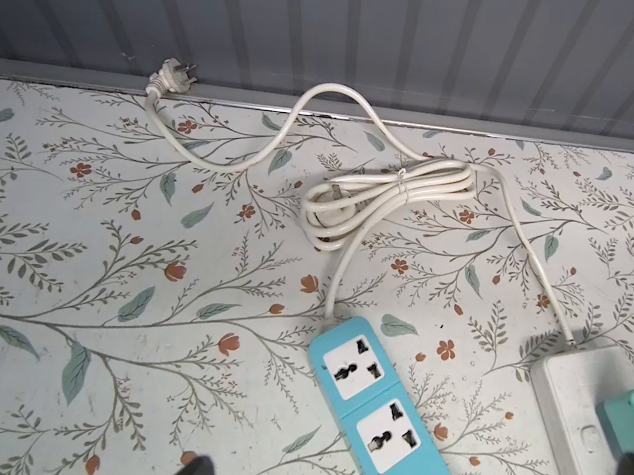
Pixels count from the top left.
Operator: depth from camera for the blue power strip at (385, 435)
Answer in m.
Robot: 0.264m.
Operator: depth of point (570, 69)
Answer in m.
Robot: 0.403m.
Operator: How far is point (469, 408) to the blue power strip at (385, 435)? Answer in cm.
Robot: 8.0cm.
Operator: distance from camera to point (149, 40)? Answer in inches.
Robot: 18.2in.
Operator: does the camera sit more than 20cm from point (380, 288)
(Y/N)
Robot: Y.
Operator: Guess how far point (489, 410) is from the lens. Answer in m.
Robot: 0.294m.
